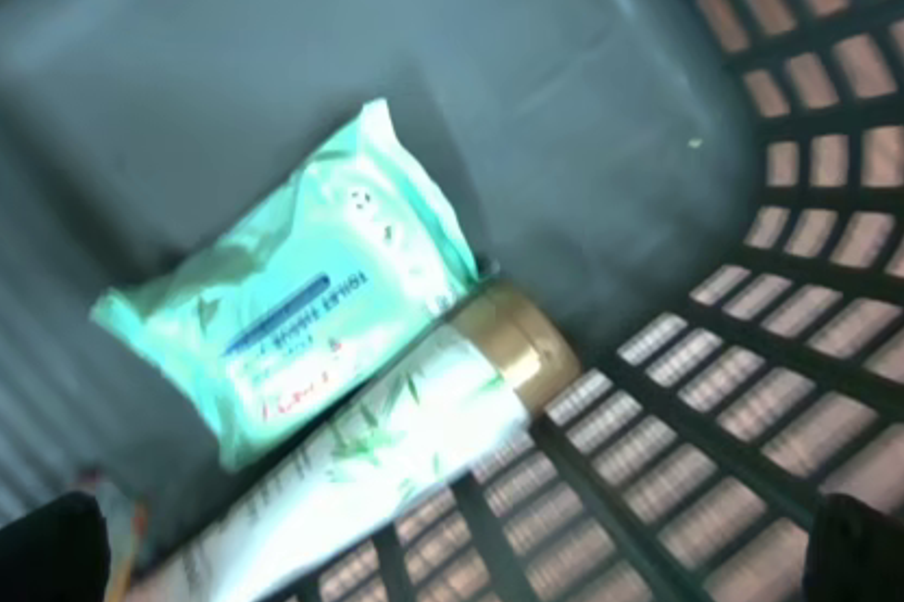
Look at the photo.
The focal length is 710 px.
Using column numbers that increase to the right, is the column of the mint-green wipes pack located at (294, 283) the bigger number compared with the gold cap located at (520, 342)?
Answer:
No.
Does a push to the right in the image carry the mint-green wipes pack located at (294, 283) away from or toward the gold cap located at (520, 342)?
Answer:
Toward.
